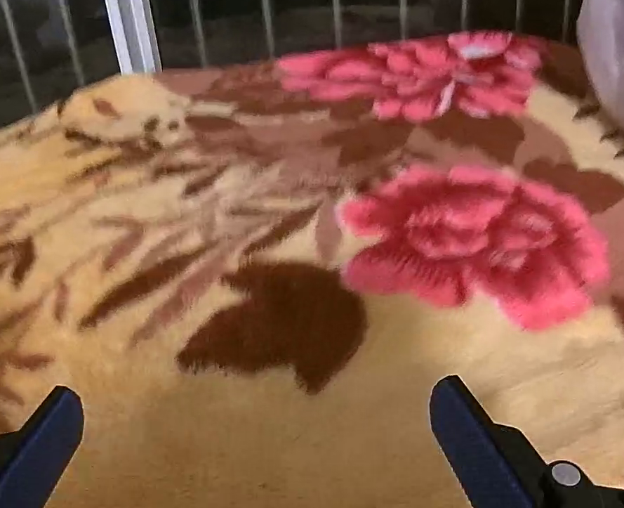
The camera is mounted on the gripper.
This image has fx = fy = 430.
depth of point (467, 473)
A rough figure will do. 9 cm
I'm trying to tell which is farther from the camera, point (535, 287) or point (256, 203). Point (256, 203)
Guess how far point (587, 334) is from the lens. A rough figure will do. 22 cm
Compute the norm of the vector from point (467, 473) to point (90, 146). A rough figure will do. 46 cm
Is point (252, 235) less than 10 cm from the camera? Write 1 for yes and 0 for no. 0
depth of point (90, 146)
A rough figure will do. 41 cm
